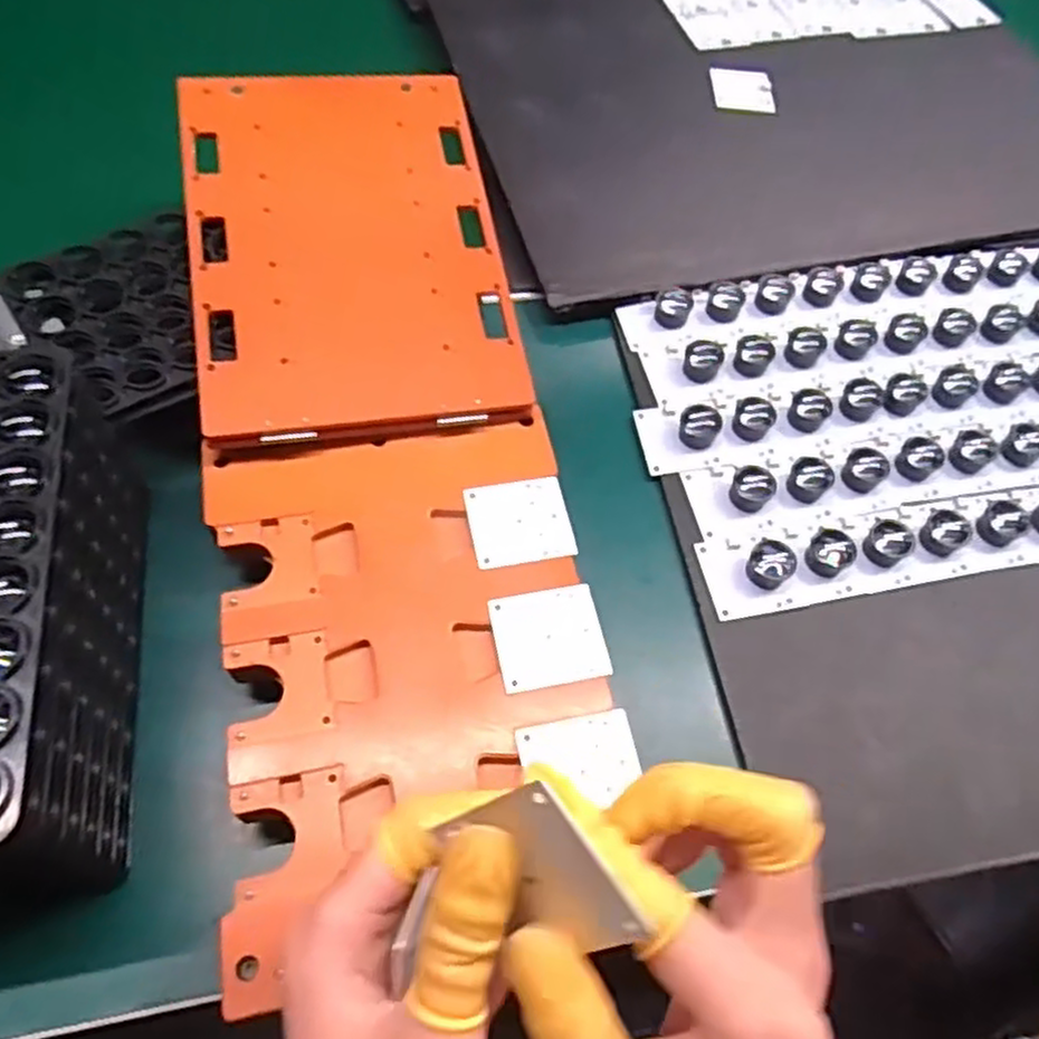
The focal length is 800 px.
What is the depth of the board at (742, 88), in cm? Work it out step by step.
Endpoints: (711, 88), (773, 94)
Actual span ≈ 4.7 cm
Span in the image = √((773 − 711)² + (94 − 88)²) = 62 px
Depth = focal length × actual span ÷ span in the image = 800 × 4.7 ÷ 62 = 60.6 cm
